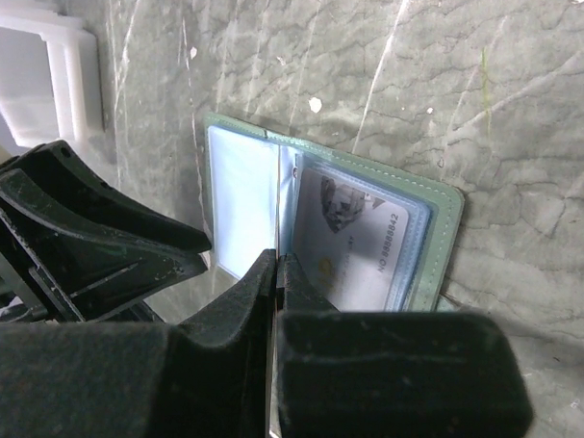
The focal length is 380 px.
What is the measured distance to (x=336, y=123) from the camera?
16.0 centimetres

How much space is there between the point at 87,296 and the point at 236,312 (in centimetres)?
19.1

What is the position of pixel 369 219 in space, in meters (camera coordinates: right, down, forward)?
(0.032, 0.000, 0.156)

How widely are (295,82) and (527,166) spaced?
104mm

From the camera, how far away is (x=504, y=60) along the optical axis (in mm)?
107

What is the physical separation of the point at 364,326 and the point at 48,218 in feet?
0.725

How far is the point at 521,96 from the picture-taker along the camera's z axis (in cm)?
10.6

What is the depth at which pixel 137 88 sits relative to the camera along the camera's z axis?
31.4cm

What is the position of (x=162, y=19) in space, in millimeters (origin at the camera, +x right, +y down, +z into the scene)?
(-89, -136, 254)

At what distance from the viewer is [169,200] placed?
0.317m

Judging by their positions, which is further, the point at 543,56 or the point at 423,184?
the point at 423,184

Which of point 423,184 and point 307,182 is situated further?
point 307,182

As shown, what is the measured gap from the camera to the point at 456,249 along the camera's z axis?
0.434 feet

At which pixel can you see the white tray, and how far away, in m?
[38,81], 0.450 m

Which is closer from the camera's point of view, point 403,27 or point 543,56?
point 543,56

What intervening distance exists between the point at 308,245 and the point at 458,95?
0.098m

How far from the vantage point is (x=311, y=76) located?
0.165 m

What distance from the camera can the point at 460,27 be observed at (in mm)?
114
